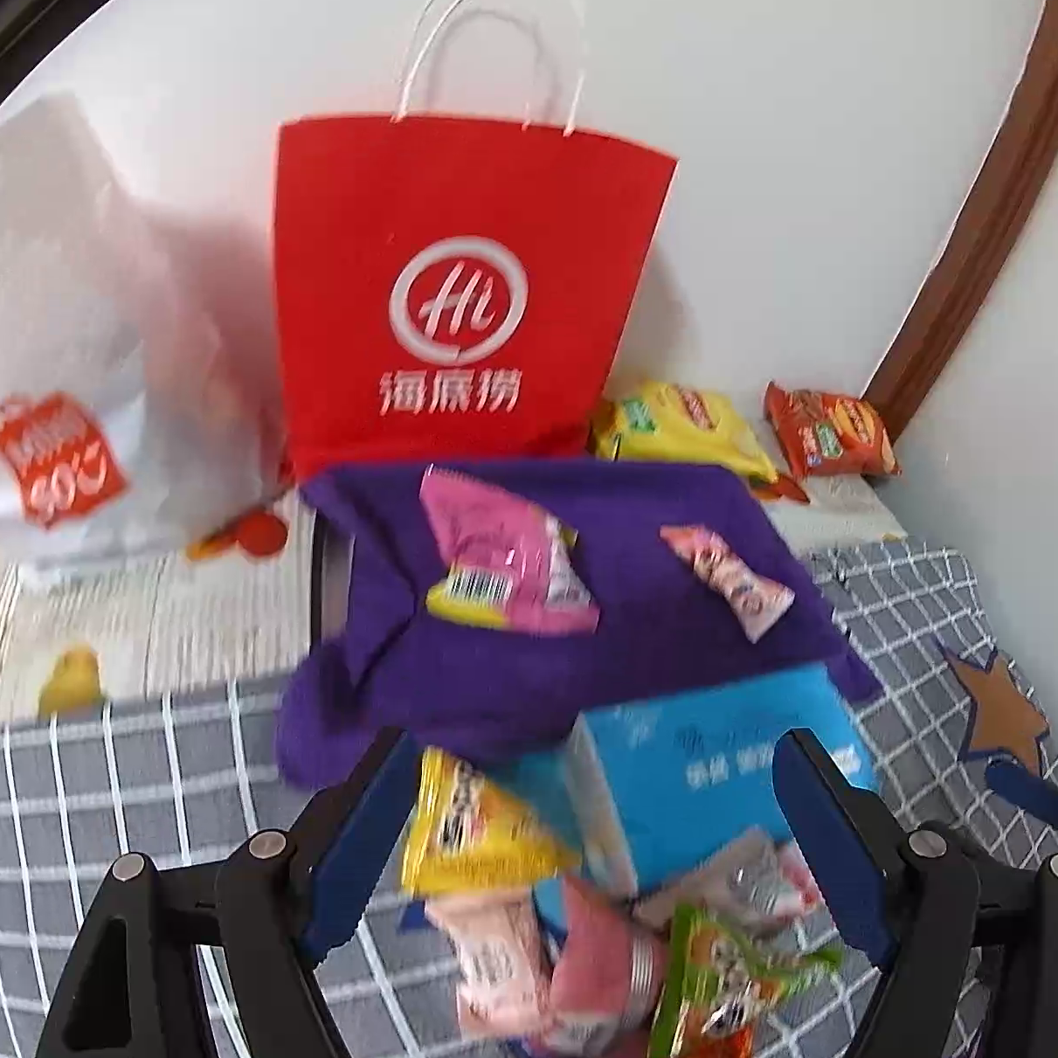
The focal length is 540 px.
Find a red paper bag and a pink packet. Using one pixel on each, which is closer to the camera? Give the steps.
Red paper bag: pixel (458, 266), depth ≈ 26.6 cm
Pink packet: pixel (511, 578), depth ≈ 30.2 cm
Compare the depths: 26.6 < 30.2
Closer: red paper bag
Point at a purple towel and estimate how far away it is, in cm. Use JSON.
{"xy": [477, 693], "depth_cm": 29.4}
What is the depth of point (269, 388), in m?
0.322
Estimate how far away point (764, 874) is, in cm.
20.9
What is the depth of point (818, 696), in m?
0.282
